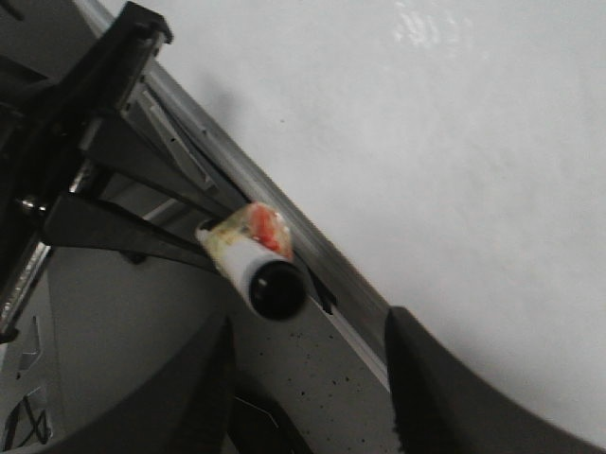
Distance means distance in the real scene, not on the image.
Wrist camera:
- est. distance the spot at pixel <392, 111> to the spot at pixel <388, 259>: 71 millimeters
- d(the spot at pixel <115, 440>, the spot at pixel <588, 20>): 184 millimeters
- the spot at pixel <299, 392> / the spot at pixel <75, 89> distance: 932 millimeters
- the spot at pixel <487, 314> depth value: 196 millimeters
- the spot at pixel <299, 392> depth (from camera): 1013 millimeters
